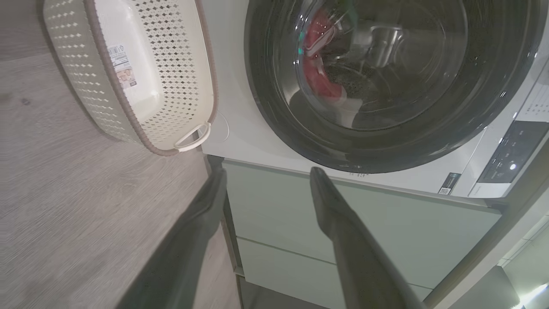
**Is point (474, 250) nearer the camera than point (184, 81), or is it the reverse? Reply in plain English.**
That's point (184, 81).

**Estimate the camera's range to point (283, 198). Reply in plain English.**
I'd say 74.4 centimetres.

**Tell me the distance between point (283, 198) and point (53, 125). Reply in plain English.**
60.5 centimetres

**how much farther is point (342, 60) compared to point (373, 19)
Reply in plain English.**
My estimate is 8.8 centimetres.

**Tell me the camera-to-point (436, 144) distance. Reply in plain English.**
Depth: 42.4 centimetres.

